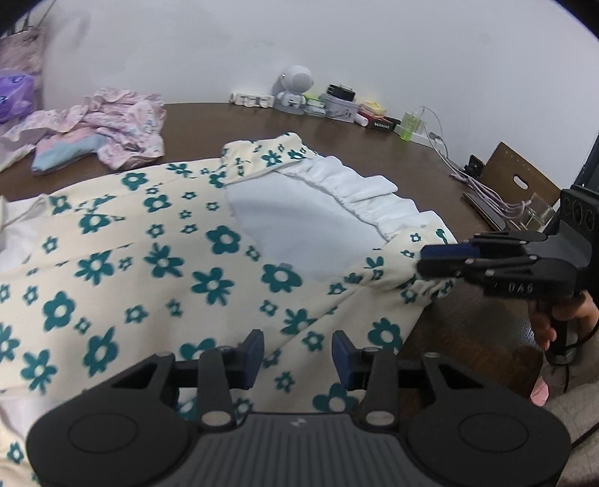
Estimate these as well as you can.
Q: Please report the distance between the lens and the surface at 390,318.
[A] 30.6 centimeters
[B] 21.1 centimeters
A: [B]
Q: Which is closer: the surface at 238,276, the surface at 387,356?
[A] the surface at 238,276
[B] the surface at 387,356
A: [B]
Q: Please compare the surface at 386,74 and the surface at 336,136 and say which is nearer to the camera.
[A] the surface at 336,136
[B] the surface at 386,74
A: [A]
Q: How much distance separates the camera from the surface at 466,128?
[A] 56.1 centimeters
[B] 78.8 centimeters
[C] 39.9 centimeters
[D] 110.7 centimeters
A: [D]
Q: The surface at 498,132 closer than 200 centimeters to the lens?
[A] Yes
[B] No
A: [A]
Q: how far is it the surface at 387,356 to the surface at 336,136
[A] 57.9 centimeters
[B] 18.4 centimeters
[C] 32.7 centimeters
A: [A]
